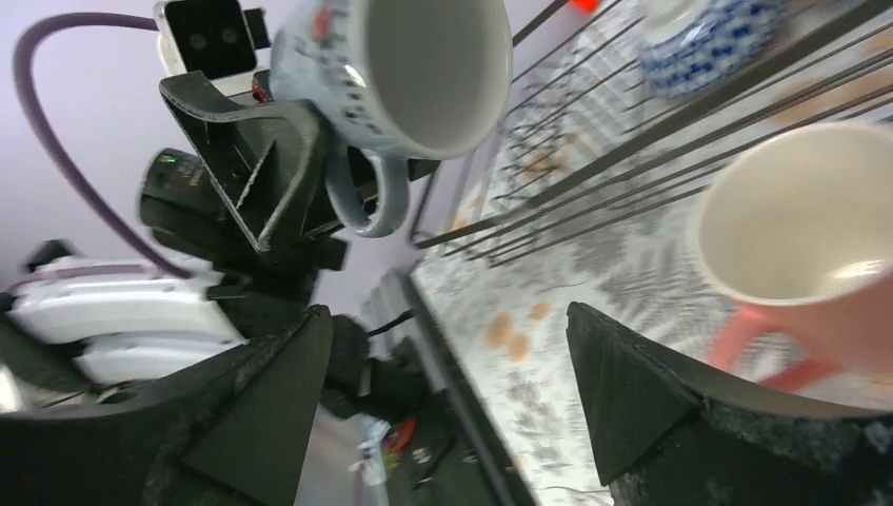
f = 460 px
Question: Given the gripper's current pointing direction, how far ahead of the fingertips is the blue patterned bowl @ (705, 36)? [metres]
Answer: approximately 0.265 metres

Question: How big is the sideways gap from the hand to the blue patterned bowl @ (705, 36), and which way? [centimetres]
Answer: 19.2 centimetres to the right

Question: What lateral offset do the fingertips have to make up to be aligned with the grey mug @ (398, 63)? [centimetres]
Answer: 1.7 centimetres to the left

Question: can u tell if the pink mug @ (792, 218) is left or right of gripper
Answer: right

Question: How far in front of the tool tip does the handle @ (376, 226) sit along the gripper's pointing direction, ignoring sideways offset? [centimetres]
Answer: approximately 3.5 centimetres

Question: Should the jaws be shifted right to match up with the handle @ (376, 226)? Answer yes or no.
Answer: no

